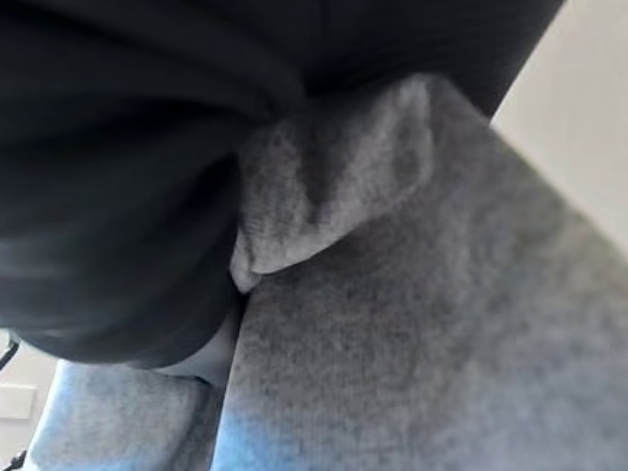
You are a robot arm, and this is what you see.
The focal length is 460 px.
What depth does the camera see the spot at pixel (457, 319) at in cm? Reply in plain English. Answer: It's 8.8 cm away.
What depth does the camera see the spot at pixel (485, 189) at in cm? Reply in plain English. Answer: It's 9.0 cm away.
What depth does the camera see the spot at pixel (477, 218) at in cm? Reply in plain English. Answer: It's 9.0 cm away.
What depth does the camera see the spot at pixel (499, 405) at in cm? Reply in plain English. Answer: It's 8.1 cm away.
